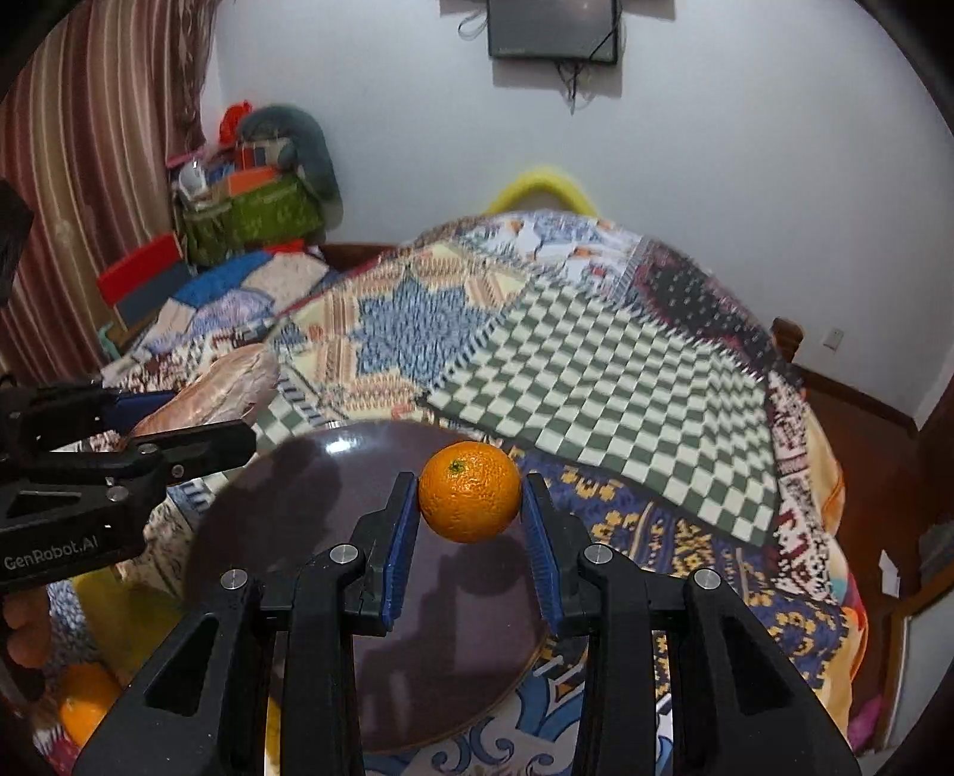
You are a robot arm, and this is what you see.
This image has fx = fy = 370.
Along the camera's depth axis, is the small orange mandarin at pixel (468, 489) closer or farther than the patchwork cloth at pixel (591, 384)? Return JSON.
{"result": "closer"}
In camera depth, does carrying the patchwork cloth at pixel (591, 384) to the dark brown plate at pixel (468, 631) take it farther from the lens or closer to the lens? Return JSON.
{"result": "closer"}
For the dark brown plate at pixel (468, 631) to reach the patchwork cloth at pixel (591, 384), which vertical direction in the image does it need to move? Return JSON.
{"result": "up"}
Judging by the image, which way, down or up, should the small orange mandarin go to reach the dark brown plate at pixel (468, 631)? Return JSON.
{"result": "down"}
Is the small orange mandarin narrow enough for the jaws at an opening of 20 millimetres? Return JSON.
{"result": false}
